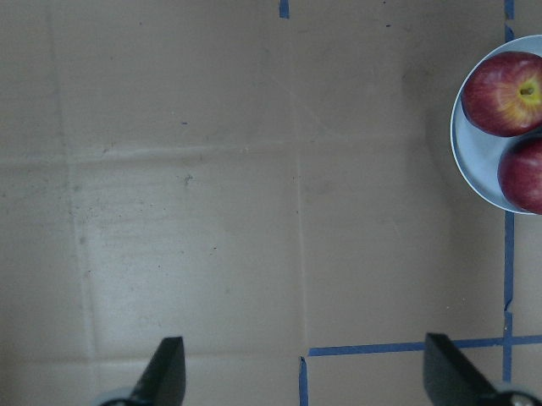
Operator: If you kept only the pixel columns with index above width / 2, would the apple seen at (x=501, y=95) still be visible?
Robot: yes
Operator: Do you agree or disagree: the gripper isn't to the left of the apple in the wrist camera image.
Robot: disagree
